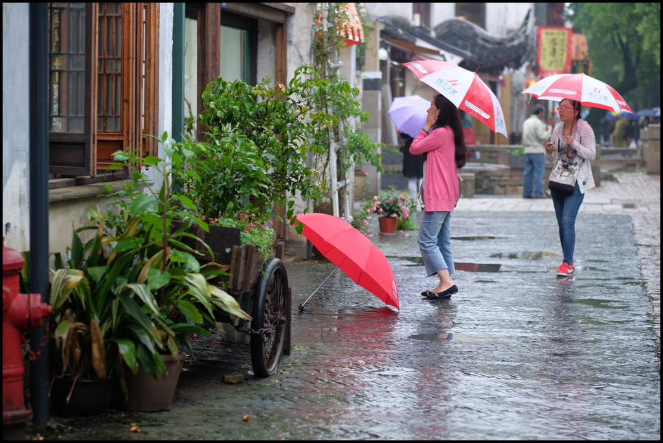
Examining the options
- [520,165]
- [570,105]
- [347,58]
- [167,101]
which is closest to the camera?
[167,101]

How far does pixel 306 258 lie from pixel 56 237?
15.6ft

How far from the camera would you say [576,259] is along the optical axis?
10.0m

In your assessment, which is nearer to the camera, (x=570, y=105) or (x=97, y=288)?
(x=97, y=288)

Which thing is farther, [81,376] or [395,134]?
[395,134]

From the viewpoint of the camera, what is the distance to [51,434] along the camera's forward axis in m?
3.89

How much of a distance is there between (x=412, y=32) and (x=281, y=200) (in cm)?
2367

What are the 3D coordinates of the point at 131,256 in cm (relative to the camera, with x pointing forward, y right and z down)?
(426, -104, 18)

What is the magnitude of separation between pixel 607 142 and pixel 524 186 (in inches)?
1289

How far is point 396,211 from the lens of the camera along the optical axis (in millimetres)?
12188

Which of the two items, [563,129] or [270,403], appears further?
[563,129]

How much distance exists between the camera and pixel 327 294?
7742mm

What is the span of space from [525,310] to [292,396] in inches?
126

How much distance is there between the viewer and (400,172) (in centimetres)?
1884

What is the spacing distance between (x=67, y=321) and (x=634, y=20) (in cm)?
3596

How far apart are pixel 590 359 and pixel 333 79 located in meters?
4.91

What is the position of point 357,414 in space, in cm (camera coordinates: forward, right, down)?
(434, 14, 102)

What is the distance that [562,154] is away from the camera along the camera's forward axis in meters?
8.61

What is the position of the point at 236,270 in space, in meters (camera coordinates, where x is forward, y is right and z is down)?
(4.54, -0.52, 0.27)

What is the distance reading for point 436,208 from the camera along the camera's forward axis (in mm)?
7406

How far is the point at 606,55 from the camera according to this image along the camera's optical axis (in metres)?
44.9

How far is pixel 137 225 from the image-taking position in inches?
175

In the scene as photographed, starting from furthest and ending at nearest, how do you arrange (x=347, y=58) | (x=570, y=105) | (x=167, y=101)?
(x=347, y=58), (x=570, y=105), (x=167, y=101)
